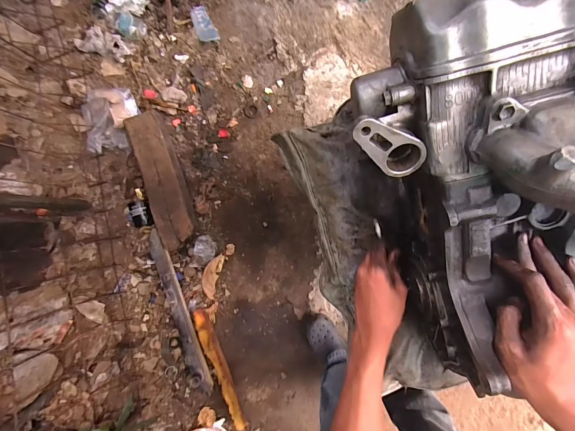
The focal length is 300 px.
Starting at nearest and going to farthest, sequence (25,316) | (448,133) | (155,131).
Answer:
1. (448,133)
2. (25,316)
3. (155,131)

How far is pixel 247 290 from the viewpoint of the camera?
1.061 m

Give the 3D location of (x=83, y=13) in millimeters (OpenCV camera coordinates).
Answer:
(-686, -680, 1032)

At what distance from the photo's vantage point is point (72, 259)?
3.005ft

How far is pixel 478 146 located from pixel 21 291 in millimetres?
977

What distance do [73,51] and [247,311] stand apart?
41.19 inches

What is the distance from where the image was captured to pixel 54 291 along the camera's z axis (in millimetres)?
851

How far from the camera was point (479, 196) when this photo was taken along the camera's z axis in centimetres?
28.1

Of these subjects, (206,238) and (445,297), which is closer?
(445,297)

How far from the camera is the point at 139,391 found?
97.3 centimetres

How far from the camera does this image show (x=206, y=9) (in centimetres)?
109.9

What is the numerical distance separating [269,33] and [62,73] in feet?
2.280

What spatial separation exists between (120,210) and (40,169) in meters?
0.240

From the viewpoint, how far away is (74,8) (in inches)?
40.21

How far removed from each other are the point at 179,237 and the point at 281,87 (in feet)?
2.090

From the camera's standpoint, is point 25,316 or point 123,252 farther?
point 123,252

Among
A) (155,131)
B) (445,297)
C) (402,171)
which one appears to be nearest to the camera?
(402,171)

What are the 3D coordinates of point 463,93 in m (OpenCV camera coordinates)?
(0.146, -0.102, 0.249)

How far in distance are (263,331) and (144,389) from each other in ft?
1.361

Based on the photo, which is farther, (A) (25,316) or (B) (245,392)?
(B) (245,392)

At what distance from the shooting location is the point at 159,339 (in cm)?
101.5

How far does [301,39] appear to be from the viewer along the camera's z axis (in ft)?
3.579

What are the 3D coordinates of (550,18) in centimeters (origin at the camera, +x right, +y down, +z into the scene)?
(19.6, -14.7, 22.1)
